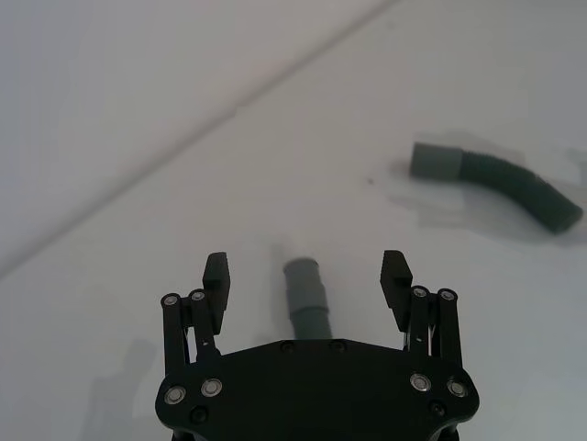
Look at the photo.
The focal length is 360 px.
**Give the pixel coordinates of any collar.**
column 305, row 291

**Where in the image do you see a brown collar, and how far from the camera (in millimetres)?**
No brown collar in view.

